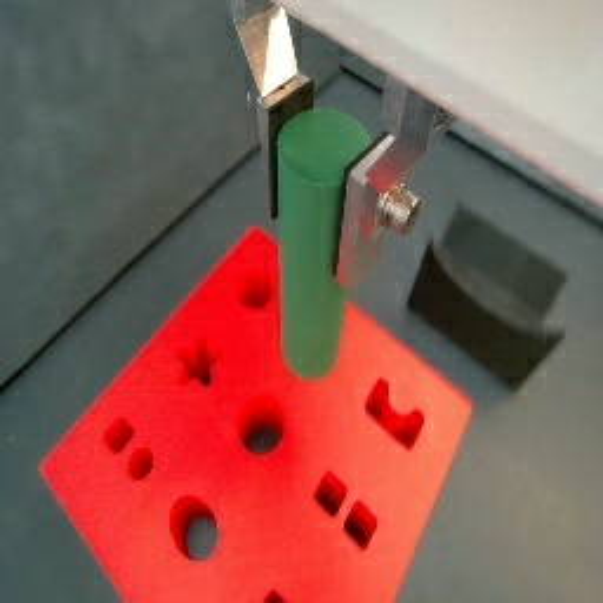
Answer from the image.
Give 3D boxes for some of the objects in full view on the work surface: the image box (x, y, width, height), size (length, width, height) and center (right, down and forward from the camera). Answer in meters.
- black curved block: [407, 207, 158, 179], [0.115, 0.112, 0.065], [0.187, -0.016, 0.365] m

